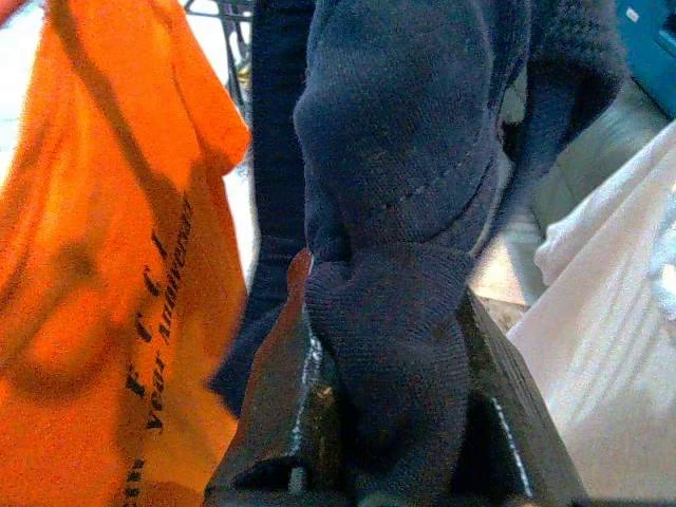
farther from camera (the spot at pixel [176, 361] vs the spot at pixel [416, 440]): The spot at pixel [176, 361]
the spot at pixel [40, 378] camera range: 0.193 m
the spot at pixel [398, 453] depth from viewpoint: 0.058 m
